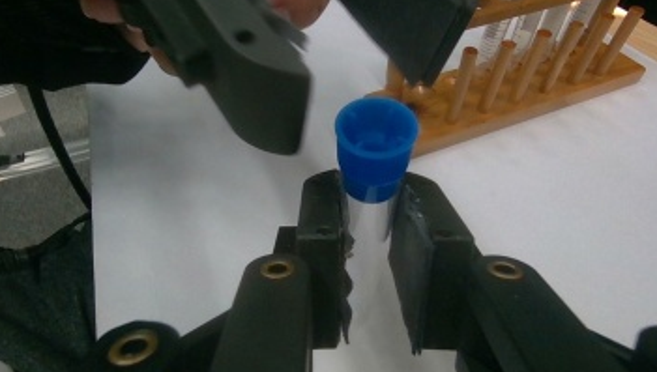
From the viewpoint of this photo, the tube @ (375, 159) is 0.072 m away.
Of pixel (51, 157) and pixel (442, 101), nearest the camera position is pixel (442, 101).
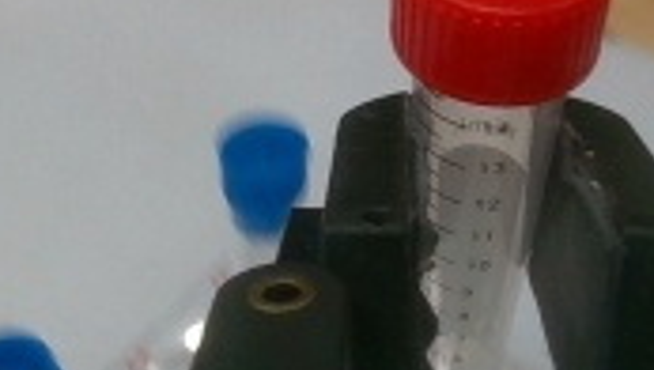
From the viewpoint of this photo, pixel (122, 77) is 0.348 m away.
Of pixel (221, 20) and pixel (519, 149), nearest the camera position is pixel (519, 149).
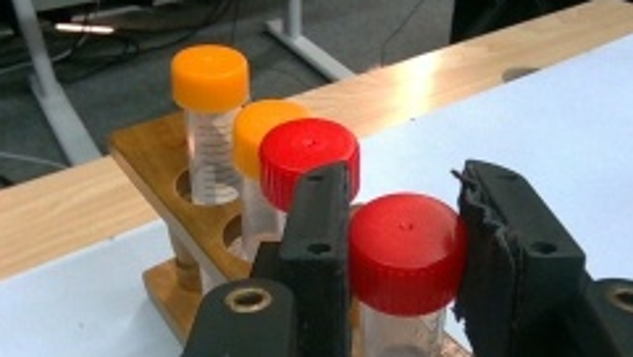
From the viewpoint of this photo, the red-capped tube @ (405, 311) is 0.086 m away.
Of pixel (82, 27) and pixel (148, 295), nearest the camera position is pixel (148, 295).
